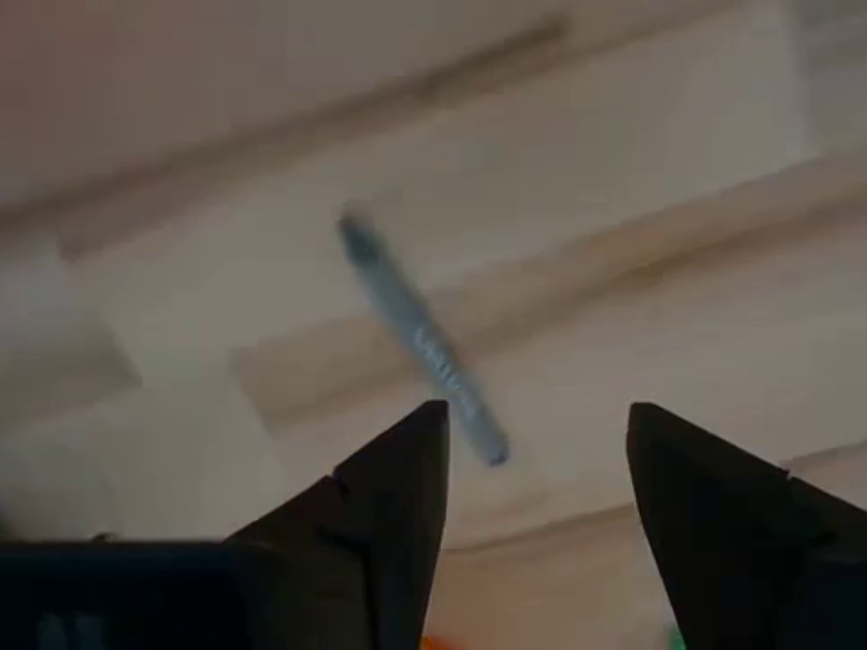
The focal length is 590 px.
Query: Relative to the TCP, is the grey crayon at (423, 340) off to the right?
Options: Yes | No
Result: No
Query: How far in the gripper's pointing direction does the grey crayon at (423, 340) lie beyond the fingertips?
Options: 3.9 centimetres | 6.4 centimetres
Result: 6.4 centimetres
